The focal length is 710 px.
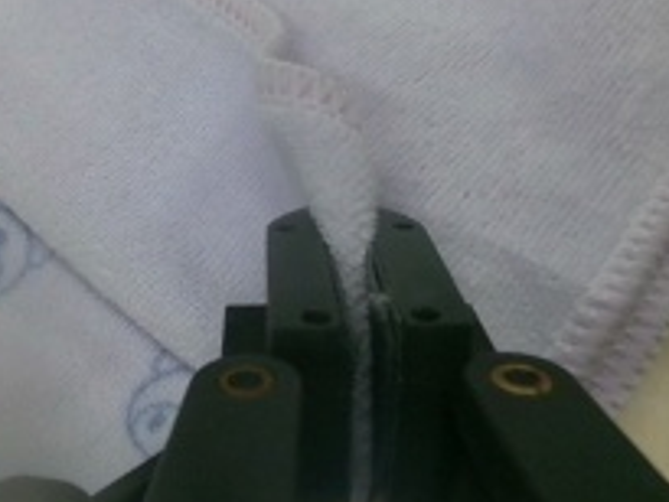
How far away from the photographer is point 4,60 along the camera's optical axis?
0.508ft

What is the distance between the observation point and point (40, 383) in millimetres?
118

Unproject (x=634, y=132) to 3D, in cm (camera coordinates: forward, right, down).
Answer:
(10.8, 4.4, -1.8)

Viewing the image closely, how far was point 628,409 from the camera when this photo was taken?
0.313ft

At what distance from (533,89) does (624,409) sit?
5.2 cm

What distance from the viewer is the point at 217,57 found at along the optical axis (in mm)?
139

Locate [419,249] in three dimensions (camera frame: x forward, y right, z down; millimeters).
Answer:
(94, 11, 0)

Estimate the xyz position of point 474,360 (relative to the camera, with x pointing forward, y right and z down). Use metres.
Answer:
(0.076, 0.014, 0.011)

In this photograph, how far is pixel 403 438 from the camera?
0.264 feet

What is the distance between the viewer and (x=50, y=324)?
12.3cm

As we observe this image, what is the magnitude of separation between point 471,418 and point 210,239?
6.2 centimetres

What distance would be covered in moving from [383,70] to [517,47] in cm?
2.3

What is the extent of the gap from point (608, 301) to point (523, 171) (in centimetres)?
2.4

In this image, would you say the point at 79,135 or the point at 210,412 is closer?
the point at 210,412

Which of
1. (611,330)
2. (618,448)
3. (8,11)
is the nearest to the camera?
(618,448)

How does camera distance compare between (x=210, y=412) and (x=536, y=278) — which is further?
(x=536, y=278)

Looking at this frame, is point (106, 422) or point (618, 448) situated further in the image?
point (106, 422)

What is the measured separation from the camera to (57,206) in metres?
0.130

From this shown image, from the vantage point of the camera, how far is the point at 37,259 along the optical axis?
0.424 ft

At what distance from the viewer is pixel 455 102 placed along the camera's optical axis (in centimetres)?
12.0

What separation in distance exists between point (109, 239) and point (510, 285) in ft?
0.227

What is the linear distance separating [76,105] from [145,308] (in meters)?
0.054

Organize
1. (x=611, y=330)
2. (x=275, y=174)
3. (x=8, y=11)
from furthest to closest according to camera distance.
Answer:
(x=8, y=11) → (x=275, y=174) → (x=611, y=330)
